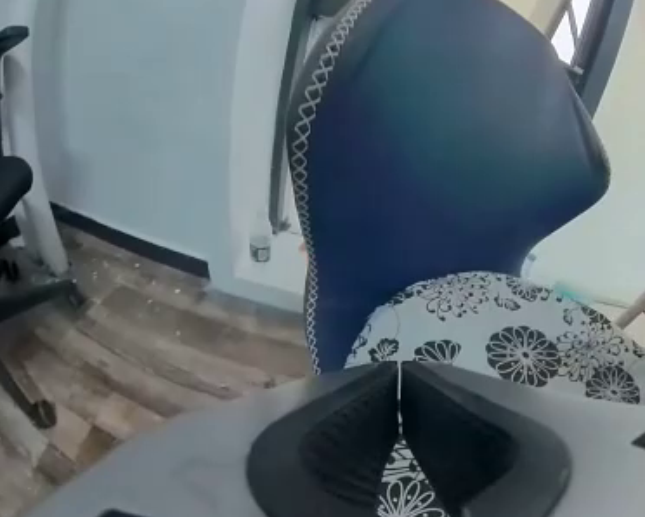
What's the range from the camera to point 273,47? Answer in a sentence. Answer: In this image, the depth of point 273,47 is roughly 56.8 centimeters.
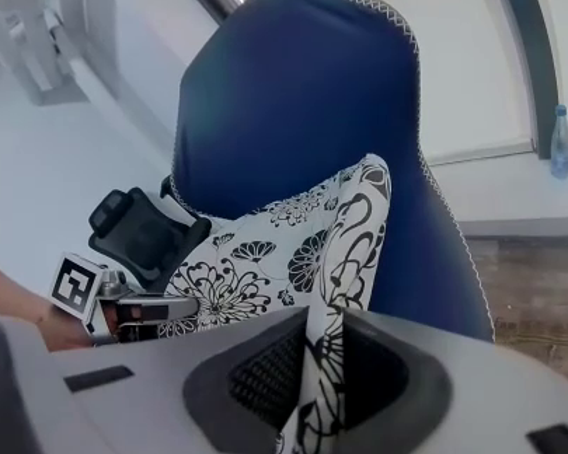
What's the range from the camera to point 250,73? Answer in a sentence. Answer: In this image, the depth of point 250,73 is roughly 24.9 centimeters.
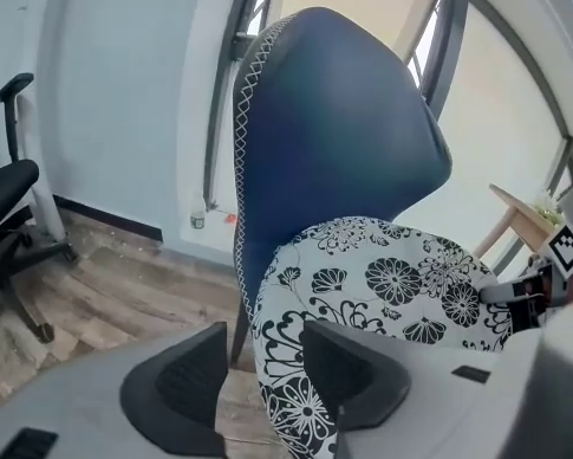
What's the range from the camera to point 248,251? Answer in a sentence. Answer: In this image, the depth of point 248,251 is roughly 26.4 centimeters.
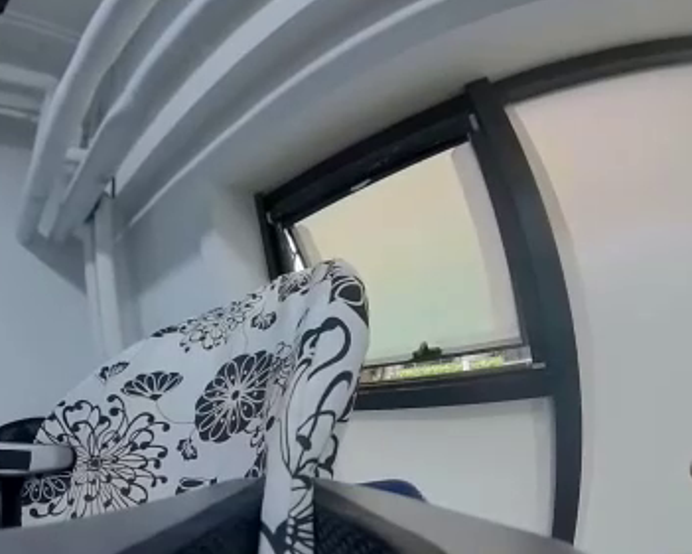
What's the range from the camera to point 411,440? Answer in a sentence. Answer: In this image, the depth of point 411,440 is roughly 91.9 centimeters.
